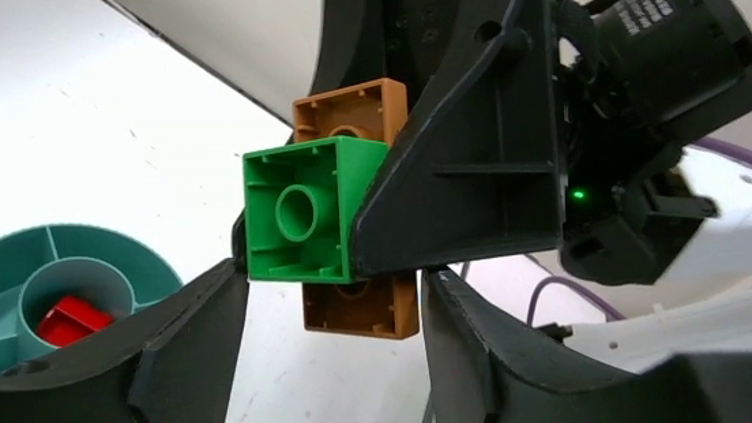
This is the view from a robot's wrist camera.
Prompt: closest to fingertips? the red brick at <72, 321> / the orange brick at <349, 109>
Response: Nearer: the orange brick

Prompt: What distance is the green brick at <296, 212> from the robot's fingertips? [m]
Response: About 0.028 m.

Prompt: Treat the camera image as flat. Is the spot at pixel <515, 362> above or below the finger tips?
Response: Below.

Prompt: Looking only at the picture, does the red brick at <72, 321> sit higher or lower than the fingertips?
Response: Lower.

